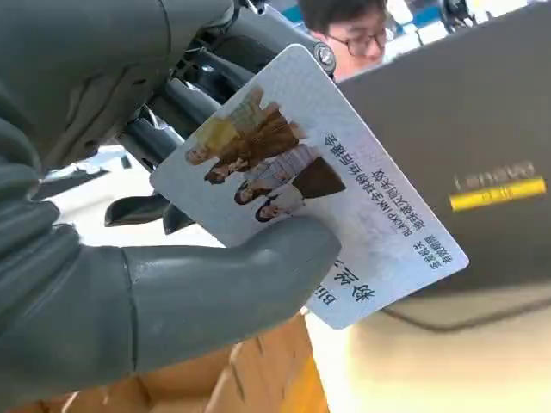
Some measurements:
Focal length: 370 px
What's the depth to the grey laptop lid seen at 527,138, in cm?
The depth is 25.8 cm.

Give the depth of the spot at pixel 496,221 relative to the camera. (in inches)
Its depth is about 11.7 in.

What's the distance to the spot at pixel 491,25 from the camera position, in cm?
It's 23.5 cm away.

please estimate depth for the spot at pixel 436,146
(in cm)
It's about 28.4 cm away.

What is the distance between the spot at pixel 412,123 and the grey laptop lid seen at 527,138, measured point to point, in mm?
I get 85 mm.

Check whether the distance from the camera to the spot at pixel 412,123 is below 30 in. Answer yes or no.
yes

